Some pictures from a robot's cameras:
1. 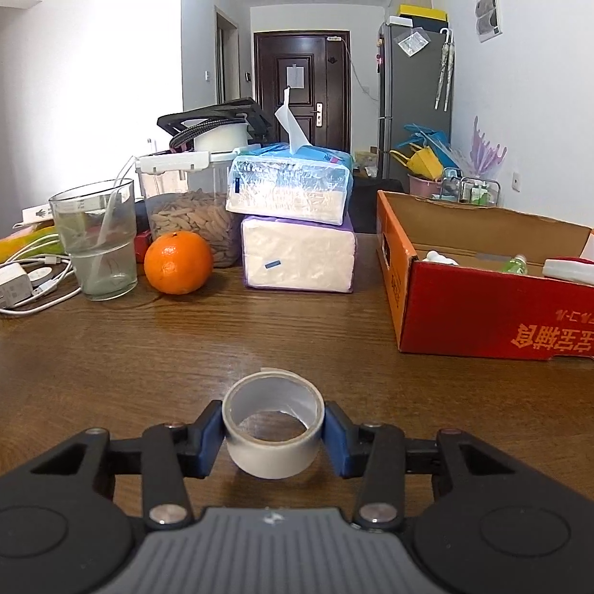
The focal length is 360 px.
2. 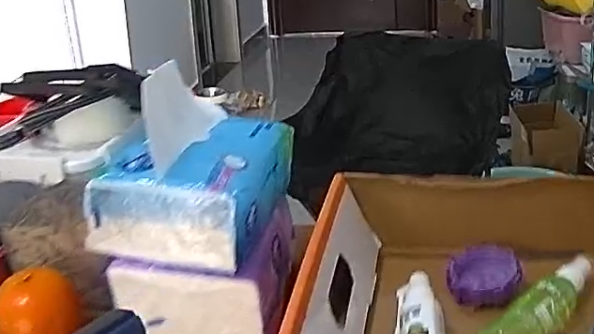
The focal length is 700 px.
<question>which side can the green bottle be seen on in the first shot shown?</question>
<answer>right</answer>
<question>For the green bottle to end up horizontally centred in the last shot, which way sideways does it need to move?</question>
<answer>left</answer>
